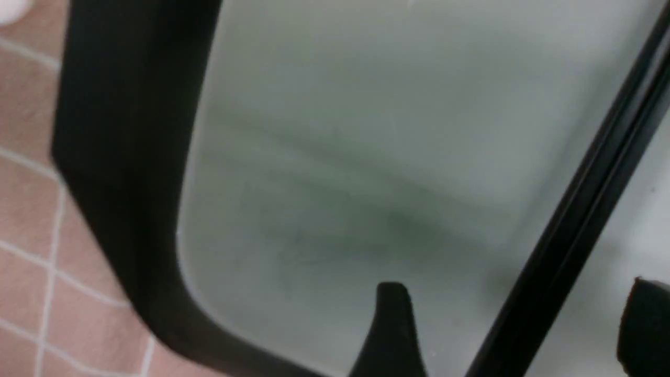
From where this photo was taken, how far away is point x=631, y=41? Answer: around 12.0 cm
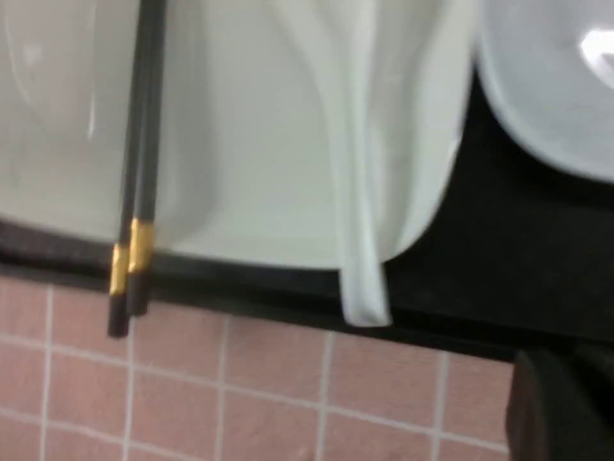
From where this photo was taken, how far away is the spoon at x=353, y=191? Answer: around 23.2 cm
